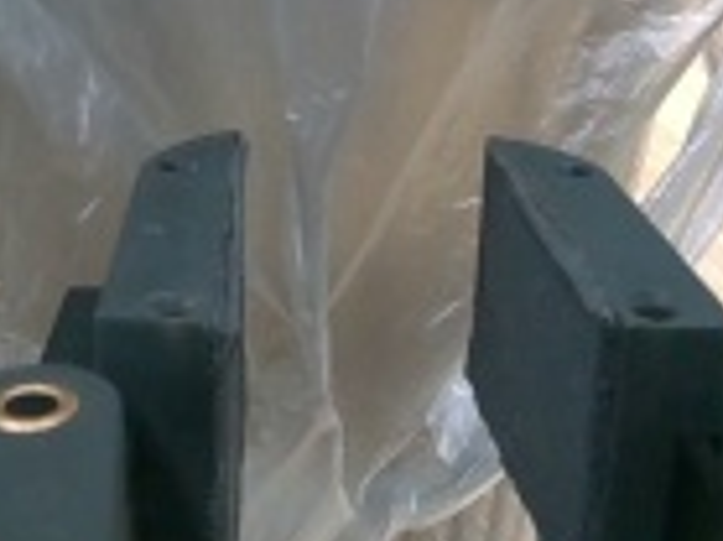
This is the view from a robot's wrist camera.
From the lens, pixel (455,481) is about 16.9 cm away.
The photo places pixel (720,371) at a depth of 8.0 cm.
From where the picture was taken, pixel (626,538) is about 8.5 cm away.
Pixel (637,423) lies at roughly 8.1 cm from the camera.
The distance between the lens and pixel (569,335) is 8.5 cm.
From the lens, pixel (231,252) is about 8.6 cm away.
